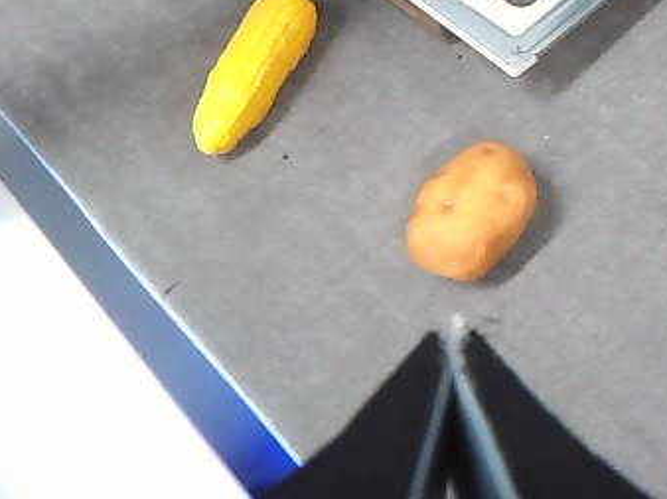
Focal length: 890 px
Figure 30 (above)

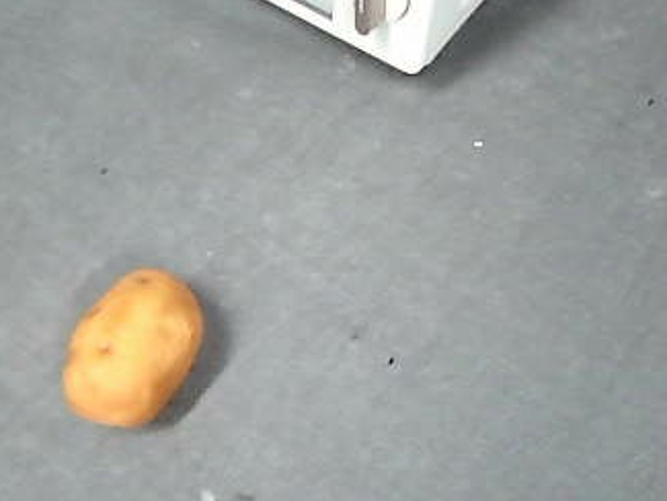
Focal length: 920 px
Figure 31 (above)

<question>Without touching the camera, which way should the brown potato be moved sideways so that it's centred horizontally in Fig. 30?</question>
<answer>left</answer>
